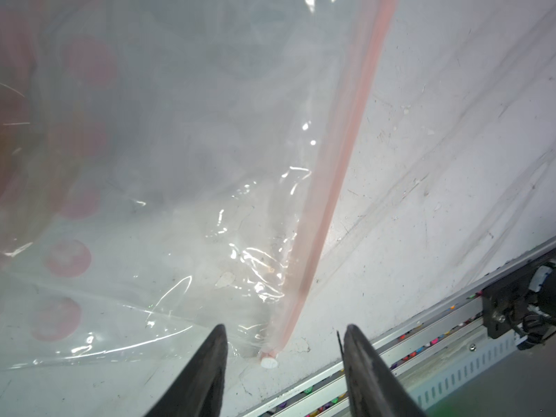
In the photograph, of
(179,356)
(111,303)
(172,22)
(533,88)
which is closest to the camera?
(172,22)

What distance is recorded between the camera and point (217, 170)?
0.181 metres

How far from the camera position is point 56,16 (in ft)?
0.470

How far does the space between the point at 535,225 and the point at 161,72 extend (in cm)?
45.0

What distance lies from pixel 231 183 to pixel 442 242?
0.238 metres

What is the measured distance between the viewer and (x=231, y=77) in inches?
6.76

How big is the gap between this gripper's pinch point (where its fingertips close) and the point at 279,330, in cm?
13.7

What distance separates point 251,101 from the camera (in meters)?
0.178

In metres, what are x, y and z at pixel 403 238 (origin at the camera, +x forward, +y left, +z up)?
(0.238, -0.132, -0.029)

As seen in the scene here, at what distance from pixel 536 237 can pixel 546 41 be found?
0.732 ft

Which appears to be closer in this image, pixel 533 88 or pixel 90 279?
pixel 90 279

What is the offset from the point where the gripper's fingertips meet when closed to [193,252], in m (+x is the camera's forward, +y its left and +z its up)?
(0.092, 0.071, 0.017)

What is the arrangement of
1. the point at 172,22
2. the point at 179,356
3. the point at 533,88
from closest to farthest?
the point at 172,22 < the point at 179,356 < the point at 533,88

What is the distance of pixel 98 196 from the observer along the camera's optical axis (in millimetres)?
165

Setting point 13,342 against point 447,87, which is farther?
point 447,87

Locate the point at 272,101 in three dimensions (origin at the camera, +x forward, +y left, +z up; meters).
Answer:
(0.182, 0.004, 0.078)

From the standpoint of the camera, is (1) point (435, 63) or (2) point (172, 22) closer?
(2) point (172, 22)

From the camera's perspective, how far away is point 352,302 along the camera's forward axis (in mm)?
236

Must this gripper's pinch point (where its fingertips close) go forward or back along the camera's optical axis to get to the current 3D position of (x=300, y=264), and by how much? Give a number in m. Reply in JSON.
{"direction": "forward", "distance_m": 0.118}

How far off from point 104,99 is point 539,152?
44.6 centimetres

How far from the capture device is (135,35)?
0.504 feet

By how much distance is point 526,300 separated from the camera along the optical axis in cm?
29.4

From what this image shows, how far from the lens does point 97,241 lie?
0.170 metres

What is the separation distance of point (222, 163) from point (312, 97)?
0.088 meters

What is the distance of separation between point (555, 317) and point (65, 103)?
0.536m

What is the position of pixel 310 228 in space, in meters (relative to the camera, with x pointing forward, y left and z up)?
(0.209, -0.029, -0.017)

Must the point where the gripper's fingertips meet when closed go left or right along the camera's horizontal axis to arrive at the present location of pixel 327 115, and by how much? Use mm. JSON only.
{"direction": "right", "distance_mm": 37}
